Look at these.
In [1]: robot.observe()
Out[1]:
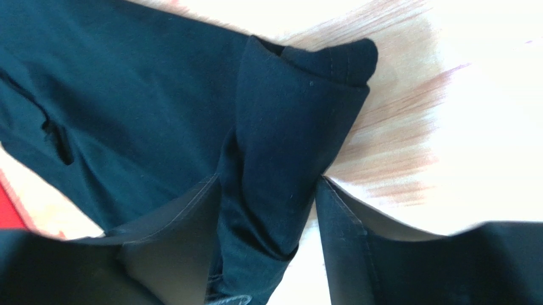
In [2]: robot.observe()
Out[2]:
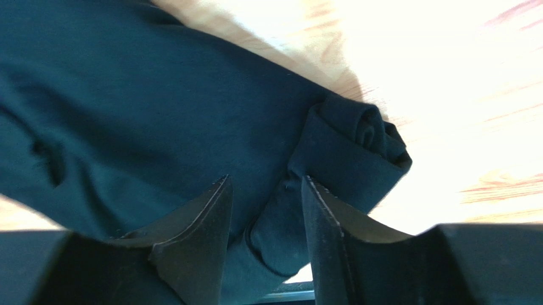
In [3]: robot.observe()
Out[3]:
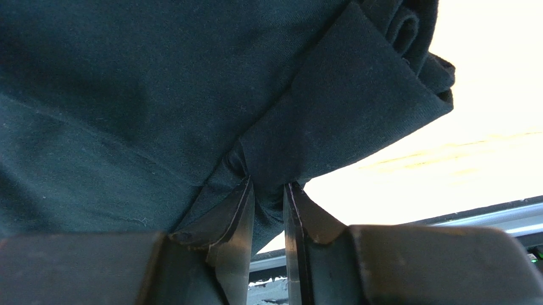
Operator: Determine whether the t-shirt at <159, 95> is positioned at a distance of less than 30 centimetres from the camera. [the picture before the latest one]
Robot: Yep
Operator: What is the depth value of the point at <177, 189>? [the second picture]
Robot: Roughly 19.8 centimetres
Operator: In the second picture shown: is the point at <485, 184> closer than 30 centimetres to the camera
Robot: Yep
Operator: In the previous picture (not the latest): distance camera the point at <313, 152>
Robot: Roughly 14.6 centimetres
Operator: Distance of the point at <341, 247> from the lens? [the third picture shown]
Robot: Roughly 3.9 centimetres
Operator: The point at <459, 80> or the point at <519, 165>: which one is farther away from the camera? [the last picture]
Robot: The point at <519, 165>
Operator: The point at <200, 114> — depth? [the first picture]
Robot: Roughly 17.6 centimetres
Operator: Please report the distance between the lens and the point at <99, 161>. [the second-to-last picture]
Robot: Roughly 19.3 centimetres
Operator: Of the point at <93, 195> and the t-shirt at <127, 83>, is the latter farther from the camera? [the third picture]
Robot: Nope
